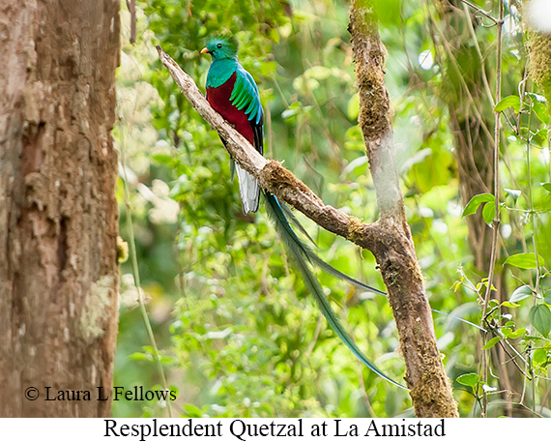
Tell me if the bare tree branch seen at (271, 168) would slide into a 0.024 meters opening without touching the sides.
Answer:
No.
Could you check which is nearer to the camera, the bird or the bare tree branch seen at (271, 168)?
Answer:
The bare tree branch.
Need to know how long the bare tree branch seen at (271, 168) is before moving on. No need to be exact.
Answer:
0.5 meters.
